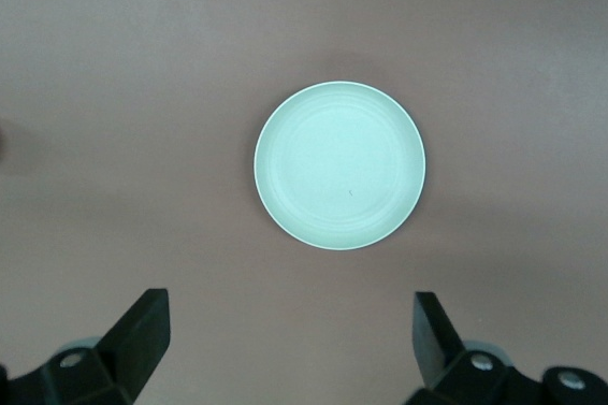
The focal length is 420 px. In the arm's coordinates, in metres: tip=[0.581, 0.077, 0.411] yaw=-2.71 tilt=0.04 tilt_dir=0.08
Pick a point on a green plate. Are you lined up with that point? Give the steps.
Green plate: pixel (339, 164)
Spot straight below the gripper: (322, 162)
Offset right in the image ≈ 0.024 m
Offset up in the image ≈ -0.003 m
Image right, in the arm's axes = (cos(yaw), sin(yaw)) = (cos(-2.71), sin(-2.71)) = (-0.908, -0.418)
Image up, in the arm's axes = (-sin(yaw), cos(yaw)) = (0.418, -0.908)
Move = offset right × image right + offset up × image up = 0.024 × (-0.908, -0.418) + (-0.003) × (0.418, -0.908) = (-0.023, -0.007) m
Goal = tip + move = (0.581, 0.077) + (-0.023, -0.007) = (0.558, 0.070) m
Distance to move = √((-0.023)² + (-0.007)²) = 0.024 m
Lined up (within 0.02 m)? 0.024 ≥ 0.02, so no
